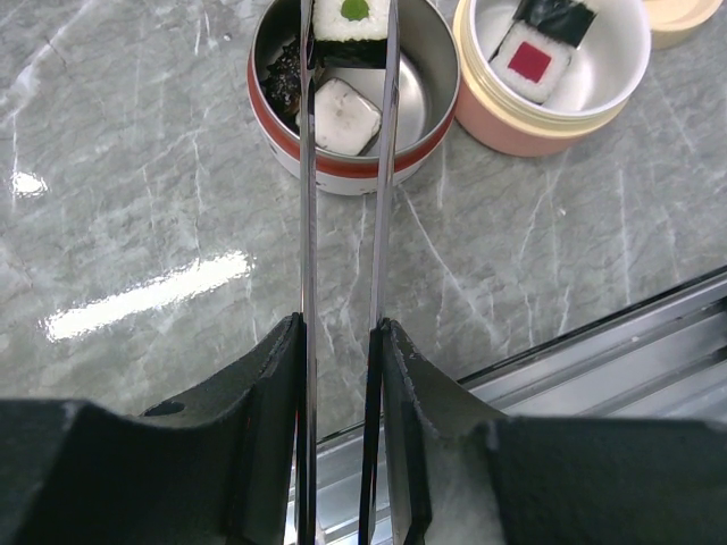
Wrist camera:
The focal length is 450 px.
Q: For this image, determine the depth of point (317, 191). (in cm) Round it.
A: 28 cm
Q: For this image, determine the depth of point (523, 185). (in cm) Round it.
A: 29 cm
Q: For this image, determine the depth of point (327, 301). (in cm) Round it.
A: 27 cm
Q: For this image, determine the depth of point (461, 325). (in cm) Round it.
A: 28 cm
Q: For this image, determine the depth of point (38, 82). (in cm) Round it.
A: 26 cm
